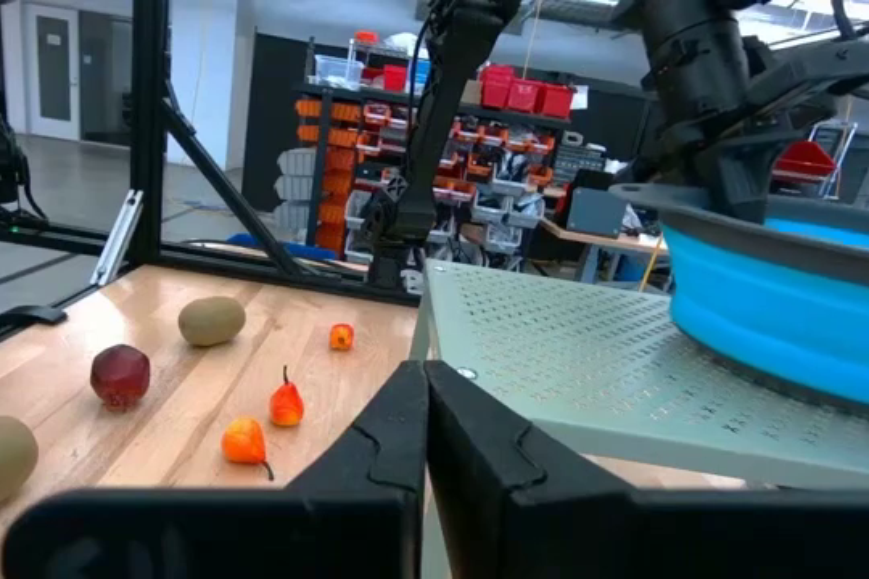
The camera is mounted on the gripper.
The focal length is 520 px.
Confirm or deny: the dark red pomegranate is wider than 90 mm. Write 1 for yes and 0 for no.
0

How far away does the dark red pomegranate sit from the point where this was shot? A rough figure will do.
411 mm

